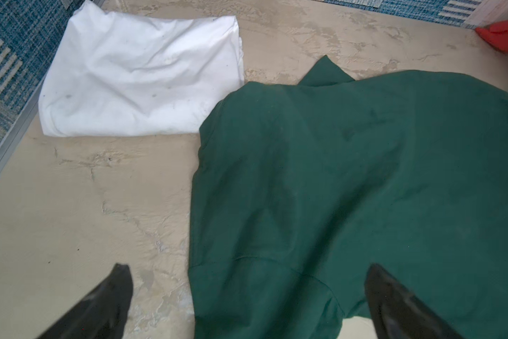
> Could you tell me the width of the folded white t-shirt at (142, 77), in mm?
around 277 mm
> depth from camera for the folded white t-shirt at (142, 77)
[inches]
around 14.6 in
